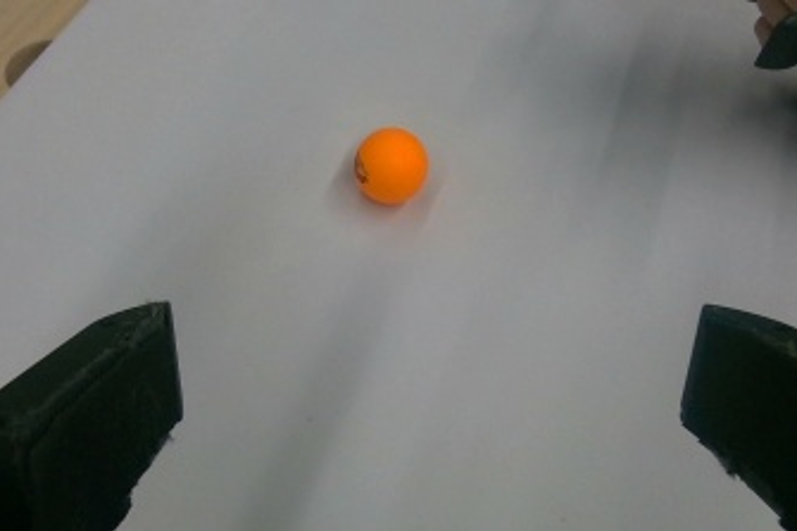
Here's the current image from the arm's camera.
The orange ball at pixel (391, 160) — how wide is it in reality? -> Approximately 3.7cm
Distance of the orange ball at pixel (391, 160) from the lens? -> Approximately 26.7cm
